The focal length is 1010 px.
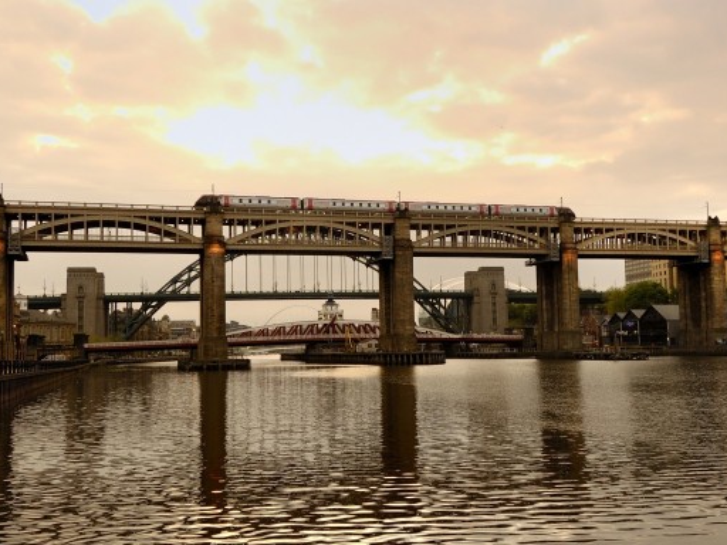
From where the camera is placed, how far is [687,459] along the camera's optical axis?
31445 millimetres

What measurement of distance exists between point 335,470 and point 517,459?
19.8ft

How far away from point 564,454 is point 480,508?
34.3 feet

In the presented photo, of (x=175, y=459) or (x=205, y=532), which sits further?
(x=175, y=459)

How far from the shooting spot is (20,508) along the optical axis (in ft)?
81.7

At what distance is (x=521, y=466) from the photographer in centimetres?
3072

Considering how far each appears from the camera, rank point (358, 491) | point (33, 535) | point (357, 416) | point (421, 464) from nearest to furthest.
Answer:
1. point (33, 535)
2. point (358, 491)
3. point (421, 464)
4. point (357, 416)

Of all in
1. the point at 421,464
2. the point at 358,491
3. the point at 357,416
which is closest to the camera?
the point at 358,491

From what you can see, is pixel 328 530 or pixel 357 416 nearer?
pixel 328 530

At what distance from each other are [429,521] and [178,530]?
547 centimetres

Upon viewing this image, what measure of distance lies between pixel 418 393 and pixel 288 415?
1923 centimetres

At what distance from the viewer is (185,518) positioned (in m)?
23.4

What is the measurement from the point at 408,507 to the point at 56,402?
49.4 m

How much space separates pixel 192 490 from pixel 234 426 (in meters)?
19.7

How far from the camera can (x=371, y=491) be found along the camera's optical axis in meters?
26.6

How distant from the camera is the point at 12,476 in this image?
3075cm

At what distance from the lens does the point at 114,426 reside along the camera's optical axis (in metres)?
48.0

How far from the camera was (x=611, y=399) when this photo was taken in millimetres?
60711

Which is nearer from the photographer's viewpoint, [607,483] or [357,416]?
[607,483]

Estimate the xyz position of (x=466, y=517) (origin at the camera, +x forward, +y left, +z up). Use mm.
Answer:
(22649, -2312, -5494)

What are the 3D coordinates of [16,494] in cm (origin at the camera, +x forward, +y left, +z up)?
(2718, 918, -589)

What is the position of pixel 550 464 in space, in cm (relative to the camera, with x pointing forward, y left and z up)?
(3097, -575, -592)

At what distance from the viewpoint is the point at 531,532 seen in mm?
20855
